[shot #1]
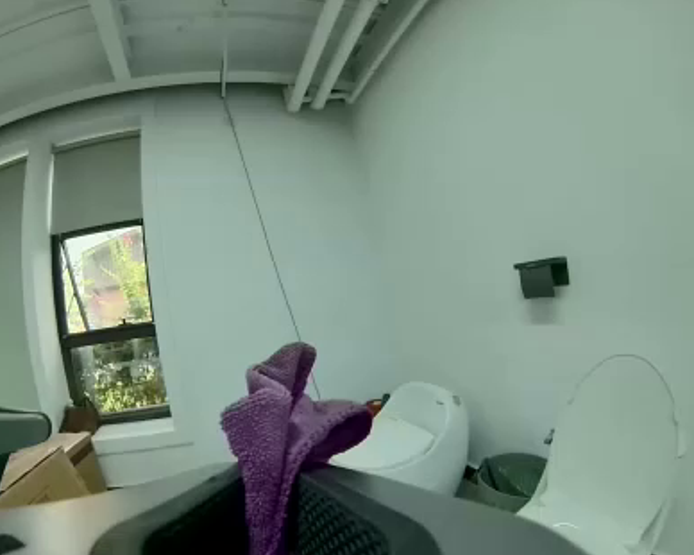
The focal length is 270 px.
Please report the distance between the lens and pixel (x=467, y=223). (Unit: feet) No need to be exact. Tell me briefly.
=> About 4 ft from the camera.
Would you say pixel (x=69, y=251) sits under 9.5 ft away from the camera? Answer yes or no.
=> yes
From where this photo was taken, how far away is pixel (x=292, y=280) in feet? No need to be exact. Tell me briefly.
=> 6 ft, roughly.
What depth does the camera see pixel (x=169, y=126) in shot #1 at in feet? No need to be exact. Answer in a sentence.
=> I'd say 5 ft.
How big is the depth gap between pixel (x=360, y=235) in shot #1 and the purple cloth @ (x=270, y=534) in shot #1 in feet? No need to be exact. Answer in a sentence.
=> Pixel (x=360, y=235) in shot #1 is 6 ft farther back.
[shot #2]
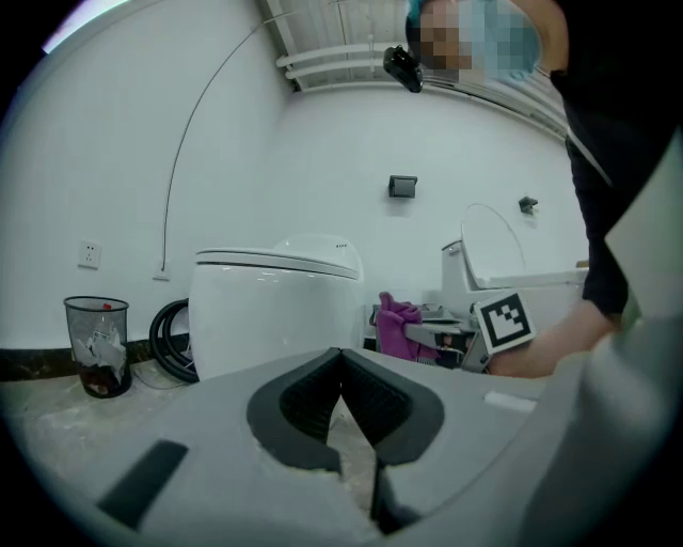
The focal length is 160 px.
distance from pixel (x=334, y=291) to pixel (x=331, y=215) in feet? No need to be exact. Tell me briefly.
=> 3 ft or so.
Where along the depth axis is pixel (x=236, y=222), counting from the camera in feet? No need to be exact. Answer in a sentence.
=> The camera is 3 ft from pixel (x=236, y=222).
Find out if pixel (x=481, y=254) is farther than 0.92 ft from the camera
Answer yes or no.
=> yes
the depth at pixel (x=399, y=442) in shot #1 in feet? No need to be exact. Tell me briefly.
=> Maybe 3 ft.
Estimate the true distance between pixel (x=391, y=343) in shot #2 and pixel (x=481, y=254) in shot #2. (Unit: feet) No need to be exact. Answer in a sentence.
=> I'd say 2 ft.
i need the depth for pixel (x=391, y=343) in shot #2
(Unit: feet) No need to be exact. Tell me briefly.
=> Looks like 1 ft.
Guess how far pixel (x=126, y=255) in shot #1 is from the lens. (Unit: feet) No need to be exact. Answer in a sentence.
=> I'd estimate 5 ft.
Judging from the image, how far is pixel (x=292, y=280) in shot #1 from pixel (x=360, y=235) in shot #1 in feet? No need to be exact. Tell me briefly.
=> Just about 2 ft.
